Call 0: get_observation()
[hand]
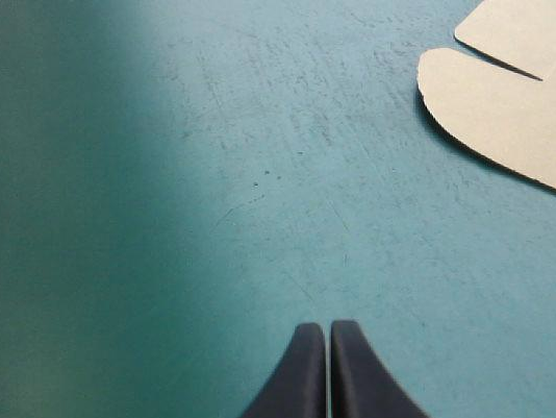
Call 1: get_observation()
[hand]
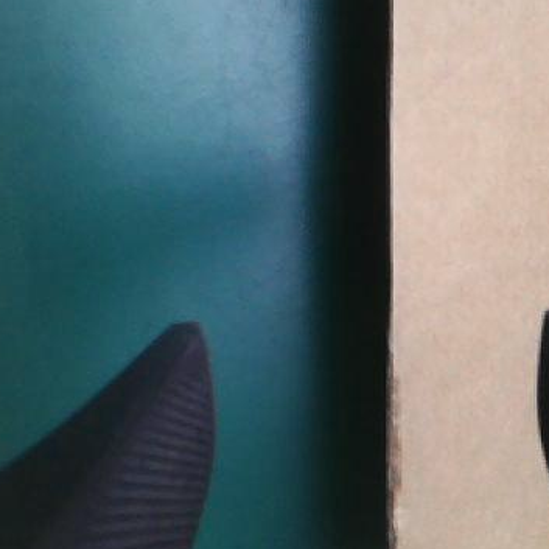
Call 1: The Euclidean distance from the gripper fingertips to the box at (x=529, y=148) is 5 in.
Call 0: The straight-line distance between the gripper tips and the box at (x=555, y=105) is 14 in.
